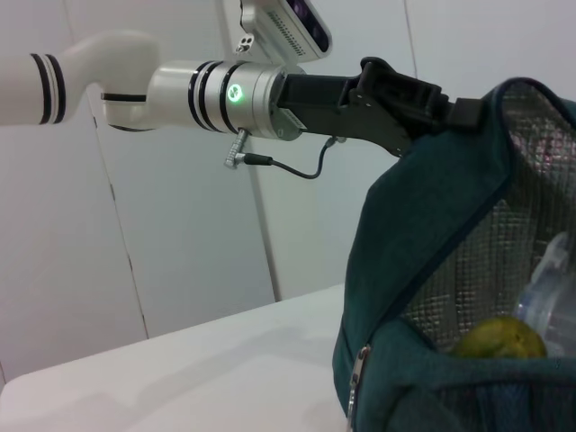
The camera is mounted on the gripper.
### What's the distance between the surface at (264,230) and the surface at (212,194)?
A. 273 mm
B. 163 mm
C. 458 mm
B. 163 mm

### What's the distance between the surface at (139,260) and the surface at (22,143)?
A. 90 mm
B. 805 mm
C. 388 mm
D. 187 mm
C. 388 mm

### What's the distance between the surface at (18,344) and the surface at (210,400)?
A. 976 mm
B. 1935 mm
A. 976 mm

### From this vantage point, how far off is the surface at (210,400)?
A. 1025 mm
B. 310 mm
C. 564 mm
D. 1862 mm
C. 564 mm

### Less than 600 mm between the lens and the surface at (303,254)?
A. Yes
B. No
B. No

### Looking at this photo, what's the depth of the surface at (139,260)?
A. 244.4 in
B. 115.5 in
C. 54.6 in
C. 54.6 in

